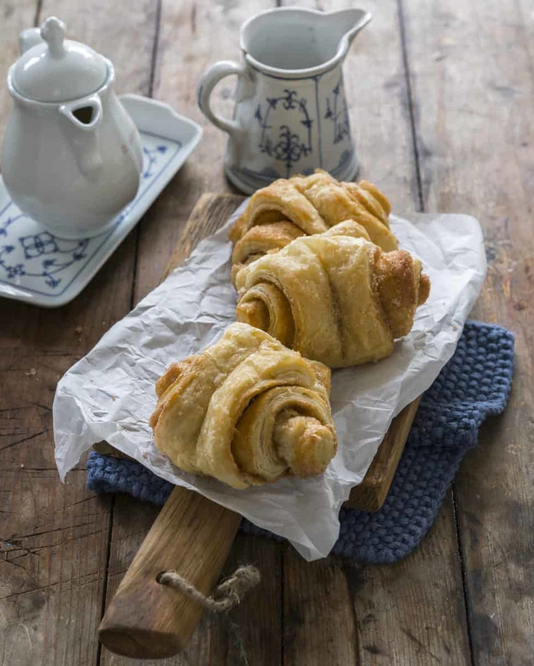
Range to the rolled pastry swirl located at (333, 296)?
Answer: ~80.0 centimetres
What's the range from the camera to pixel (113, 24)?
Answer: ~114.3 centimetres
How far is the white ceramic pitcher located at (288, 96) beyond the twine loop on handle located at (221, 592) as seen from the camera?
Answer: ~19.6 centimetres
Determine whether the blue knitted cloth is positioned at a distance of less than 32 centimetres from the camera. Write 1 for yes and 0 for no.
Answer: 0
Depth ordering question: the white baking paper located at (203, 319) in front of pixel (189, 179) relative to the camera? Write 1 for yes and 0 for no.
Answer: 1
what depth is the teapot lid at
Answer: ~86.1 centimetres
